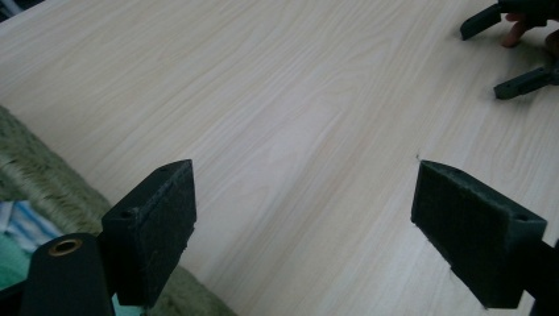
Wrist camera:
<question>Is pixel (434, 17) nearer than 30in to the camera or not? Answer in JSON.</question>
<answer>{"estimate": true}</answer>
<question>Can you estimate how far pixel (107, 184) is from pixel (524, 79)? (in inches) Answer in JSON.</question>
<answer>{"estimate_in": 15.6}</answer>
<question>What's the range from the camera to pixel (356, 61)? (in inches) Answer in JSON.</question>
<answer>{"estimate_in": 12.7}</answer>
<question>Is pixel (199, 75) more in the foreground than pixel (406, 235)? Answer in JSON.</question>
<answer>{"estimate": false}</answer>
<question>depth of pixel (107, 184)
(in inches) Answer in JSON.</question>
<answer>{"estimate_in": 9.5}</answer>
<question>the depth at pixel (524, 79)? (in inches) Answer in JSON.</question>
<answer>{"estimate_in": 10.8}</answer>
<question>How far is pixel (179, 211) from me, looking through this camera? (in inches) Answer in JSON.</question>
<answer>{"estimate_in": 3.4}</answer>
